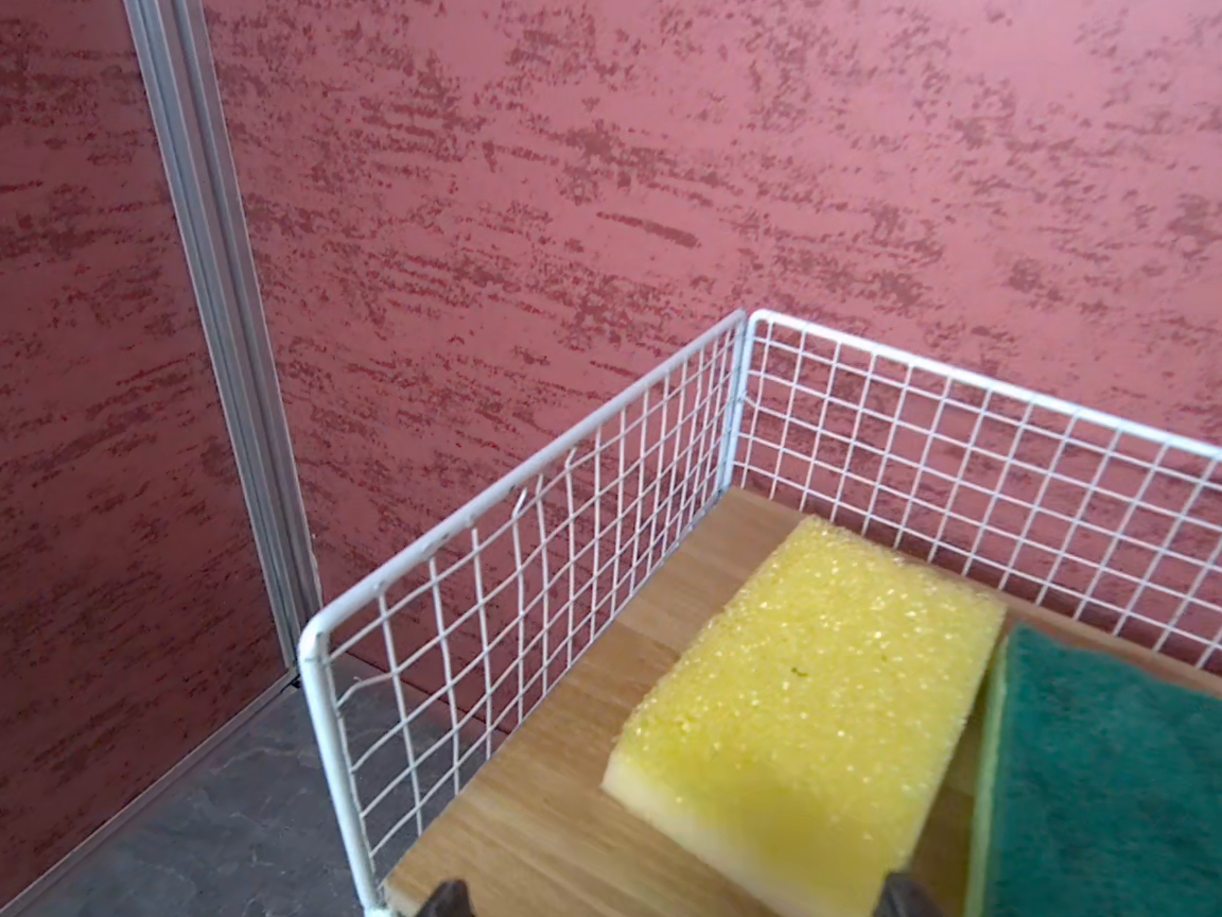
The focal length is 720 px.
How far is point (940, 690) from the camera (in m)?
0.187
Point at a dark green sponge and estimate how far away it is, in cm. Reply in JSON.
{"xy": [1152, 911], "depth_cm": 14.6}
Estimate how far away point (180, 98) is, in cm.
48.7
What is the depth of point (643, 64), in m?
0.368
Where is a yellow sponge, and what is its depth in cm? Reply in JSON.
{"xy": [784, 747], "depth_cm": 16.5}
